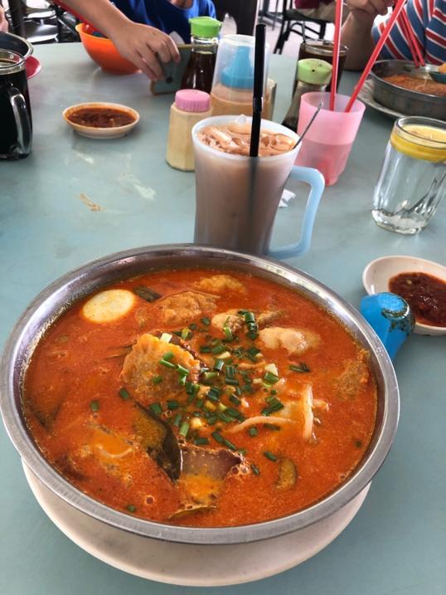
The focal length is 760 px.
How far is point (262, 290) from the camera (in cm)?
57.6
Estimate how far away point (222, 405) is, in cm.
49.1
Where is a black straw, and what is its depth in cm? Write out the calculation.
Pixel: (258, 90)
Endpoints: (254, 156), (261, 25)
Size in the image = √((261 - 254)² + (156 - 25)²) = 131 px
True size ≈ 9.3 cm
Depth = focal length · true size / size in the image = 760 · 9.3 / 131 = 54.0 cm
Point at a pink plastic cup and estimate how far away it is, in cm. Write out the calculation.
Pixel: (327, 134)
Endpoints: (326, 184), (329, 94)
Size in the image = √((329 - 326)² + (184 - 94)²) = 90 px
True size ≈ 9.2 cm
Depth = focal length · true size / size in the image = 760 · 9.2 / 90 = 77.7 cm
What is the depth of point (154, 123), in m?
0.890
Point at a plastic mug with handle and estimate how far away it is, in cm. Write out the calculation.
Pixel: (249, 193)
Endpoints: (192, 138), (305, 250)
Size in the image = √((305 - 192)² + (250 - 138)²) = 159 px
True size ≈ 12.5 cm
Depth = focal length · true size / size in the image = 760 · 12.5 / 159 = 59.7 cm
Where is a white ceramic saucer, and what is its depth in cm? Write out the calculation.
Pixel: (190, 555)
Endpoints: (48, 515), (329, 543)
Size in the image = √((329 - 48)² + (543 - 515)²) = 282 px
True size ≈ 16.0 cm
Depth = focal length · true size / size in the image = 760 · 16.0 / 282 = 43.1 cm
